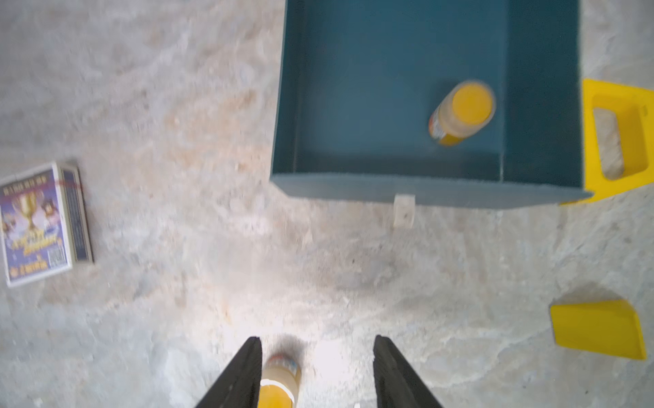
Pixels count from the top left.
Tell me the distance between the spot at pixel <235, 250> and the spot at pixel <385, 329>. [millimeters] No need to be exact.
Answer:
143
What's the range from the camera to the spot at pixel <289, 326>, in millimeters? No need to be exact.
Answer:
194
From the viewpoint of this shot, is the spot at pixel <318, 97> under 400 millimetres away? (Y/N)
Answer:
Y
